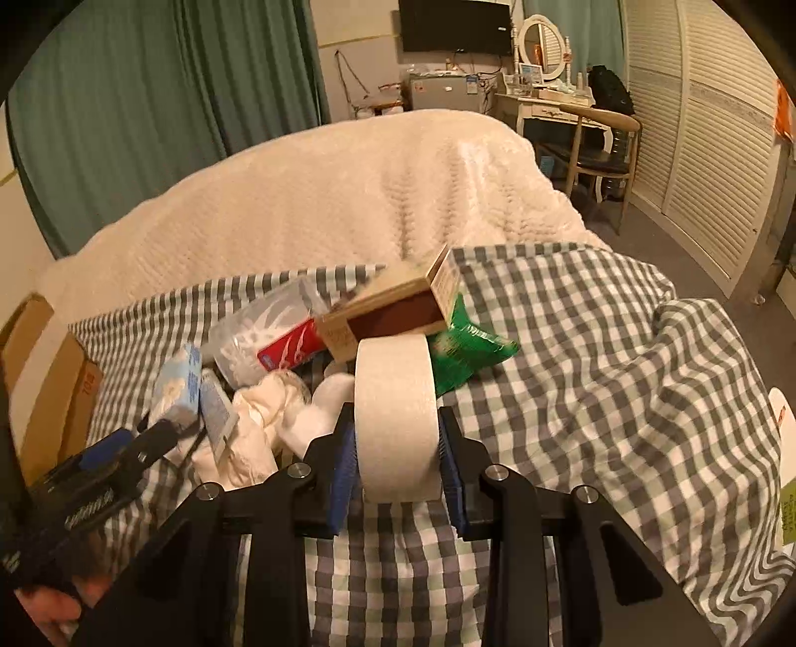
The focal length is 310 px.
depth from camera for the tape roll
A. 15.1 inches
B. 4.0 inches
C. 7.8 inches
D. 29.4 inches

B

Hey, how wide's the tape roll?
A. 0.3 inches
B. 0.6 inches
C. 1.1 inches

C

